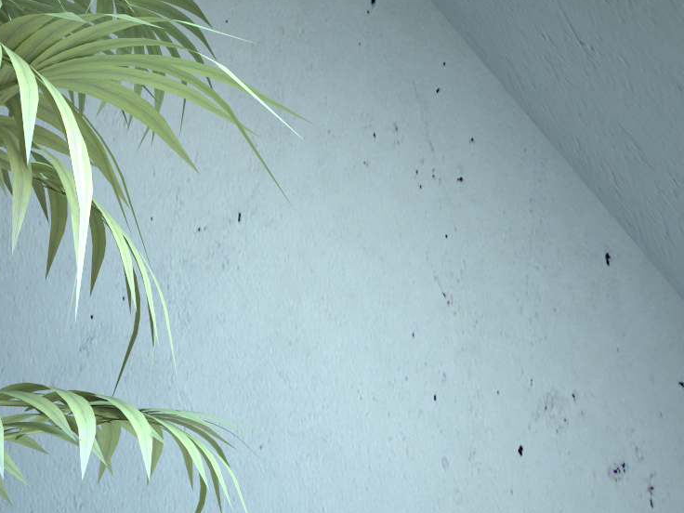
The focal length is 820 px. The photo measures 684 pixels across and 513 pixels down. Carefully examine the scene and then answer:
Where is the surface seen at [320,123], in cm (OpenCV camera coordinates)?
(-4, -23, 146)

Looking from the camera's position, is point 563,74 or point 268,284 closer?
point 563,74

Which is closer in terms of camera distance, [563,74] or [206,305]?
[563,74]

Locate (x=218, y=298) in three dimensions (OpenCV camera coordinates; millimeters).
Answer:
(-212, 73, 1422)

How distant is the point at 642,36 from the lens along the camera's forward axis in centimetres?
103

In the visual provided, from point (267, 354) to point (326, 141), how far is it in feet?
1.27

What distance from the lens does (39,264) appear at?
1.42 m

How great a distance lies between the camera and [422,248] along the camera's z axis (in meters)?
1.45

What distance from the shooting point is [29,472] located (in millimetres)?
1379

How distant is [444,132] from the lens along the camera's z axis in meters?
1.47

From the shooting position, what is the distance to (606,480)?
1.42 m

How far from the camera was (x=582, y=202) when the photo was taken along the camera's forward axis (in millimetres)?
1467

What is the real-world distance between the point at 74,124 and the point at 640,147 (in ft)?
3.45

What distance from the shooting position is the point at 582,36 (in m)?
1.15

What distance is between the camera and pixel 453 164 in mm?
1465

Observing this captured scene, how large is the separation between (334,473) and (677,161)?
740mm

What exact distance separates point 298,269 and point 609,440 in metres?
0.62

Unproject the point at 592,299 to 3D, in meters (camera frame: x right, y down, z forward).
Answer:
(0.44, 0.08, 1.45)

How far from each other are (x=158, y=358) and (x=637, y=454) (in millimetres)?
849

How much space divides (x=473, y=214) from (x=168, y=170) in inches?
21.2
